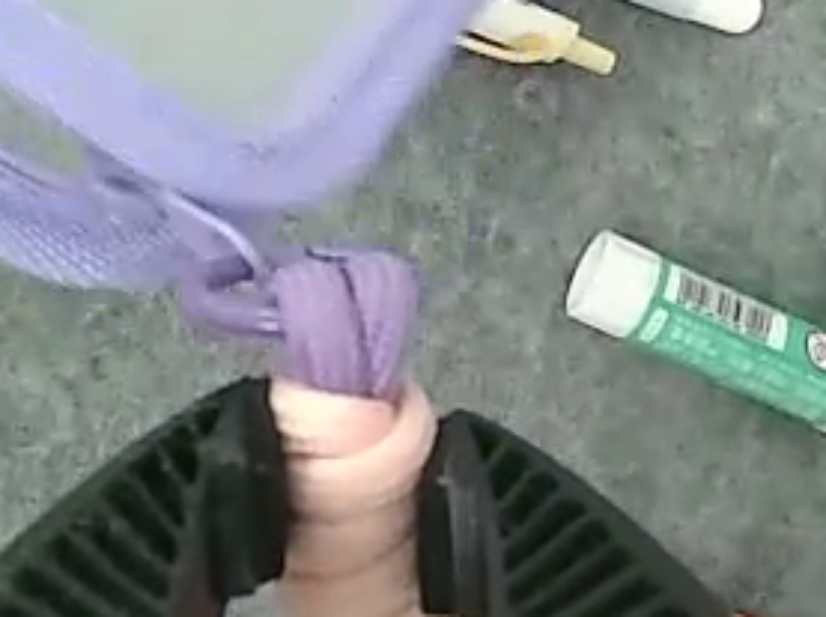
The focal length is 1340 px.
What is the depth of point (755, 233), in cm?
29.9
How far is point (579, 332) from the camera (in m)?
0.29
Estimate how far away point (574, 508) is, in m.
0.11
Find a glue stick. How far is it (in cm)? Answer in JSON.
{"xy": [630, 293], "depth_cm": 27.5}
